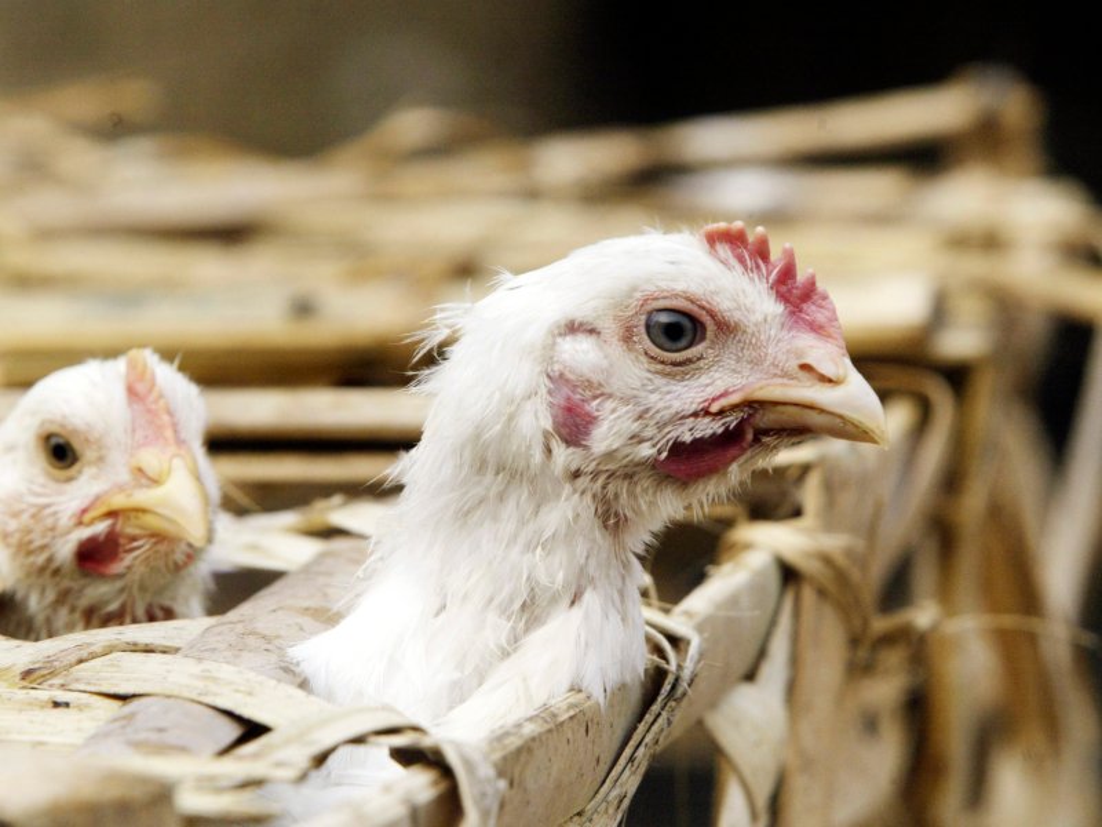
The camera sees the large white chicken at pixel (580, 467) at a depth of 0.368 metres.
